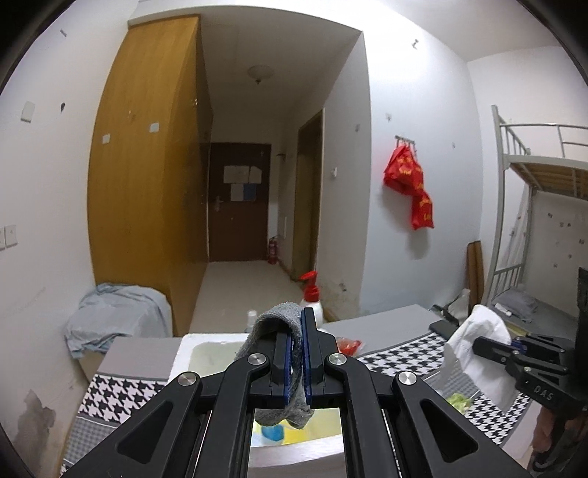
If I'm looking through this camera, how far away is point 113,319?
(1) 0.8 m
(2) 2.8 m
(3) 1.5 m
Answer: 1
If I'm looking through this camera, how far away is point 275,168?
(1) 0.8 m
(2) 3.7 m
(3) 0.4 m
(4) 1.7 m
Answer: 2
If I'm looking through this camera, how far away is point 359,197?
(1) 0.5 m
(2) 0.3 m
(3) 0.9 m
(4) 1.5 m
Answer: 4
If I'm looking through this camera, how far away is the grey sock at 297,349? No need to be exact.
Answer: 0.1 m
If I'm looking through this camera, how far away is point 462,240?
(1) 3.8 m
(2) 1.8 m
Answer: 2
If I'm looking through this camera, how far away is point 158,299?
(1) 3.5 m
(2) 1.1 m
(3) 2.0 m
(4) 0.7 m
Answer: 2
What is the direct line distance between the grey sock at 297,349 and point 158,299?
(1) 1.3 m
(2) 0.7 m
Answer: 1
